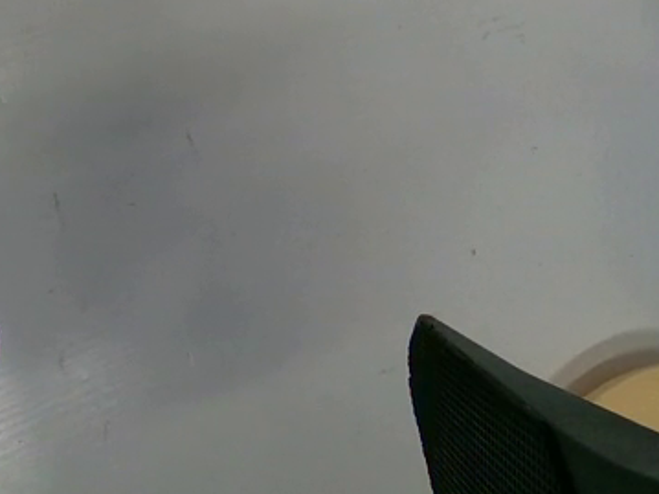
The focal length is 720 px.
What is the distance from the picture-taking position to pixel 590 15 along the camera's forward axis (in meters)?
0.396

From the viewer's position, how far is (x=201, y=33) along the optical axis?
30.5cm

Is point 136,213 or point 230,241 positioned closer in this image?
point 136,213

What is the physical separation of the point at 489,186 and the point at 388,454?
148 mm

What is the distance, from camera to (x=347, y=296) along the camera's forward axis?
356mm

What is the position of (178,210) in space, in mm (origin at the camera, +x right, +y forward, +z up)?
(-67, 312, 16)

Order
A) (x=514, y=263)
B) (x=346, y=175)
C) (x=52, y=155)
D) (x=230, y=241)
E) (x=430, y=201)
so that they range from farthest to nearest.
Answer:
(x=514, y=263), (x=430, y=201), (x=346, y=175), (x=230, y=241), (x=52, y=155)

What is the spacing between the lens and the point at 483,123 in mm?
376

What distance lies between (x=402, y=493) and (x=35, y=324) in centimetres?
21.3

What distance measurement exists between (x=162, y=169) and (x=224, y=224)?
0.126 ft

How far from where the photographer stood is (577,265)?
41.8cm

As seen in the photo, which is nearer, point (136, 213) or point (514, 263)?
point (136, 213)

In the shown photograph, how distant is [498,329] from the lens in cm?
40.0

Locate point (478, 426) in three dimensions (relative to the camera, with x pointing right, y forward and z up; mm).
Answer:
(22, 111, -27)

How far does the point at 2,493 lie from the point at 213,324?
11.8 centimetres

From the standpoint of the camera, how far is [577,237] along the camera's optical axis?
1.361 ft

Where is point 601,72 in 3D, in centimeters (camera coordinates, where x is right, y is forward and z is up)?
(14.3, 40.5, 9.3)

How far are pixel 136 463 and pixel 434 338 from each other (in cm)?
23.1

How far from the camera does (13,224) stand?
281 mm

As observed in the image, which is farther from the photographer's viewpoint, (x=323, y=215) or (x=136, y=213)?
(x=323, y=215)

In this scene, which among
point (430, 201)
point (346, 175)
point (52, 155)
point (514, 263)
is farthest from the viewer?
point (514, 263)

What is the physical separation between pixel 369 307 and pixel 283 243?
0.190 feet

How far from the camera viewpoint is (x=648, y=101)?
1.387ft
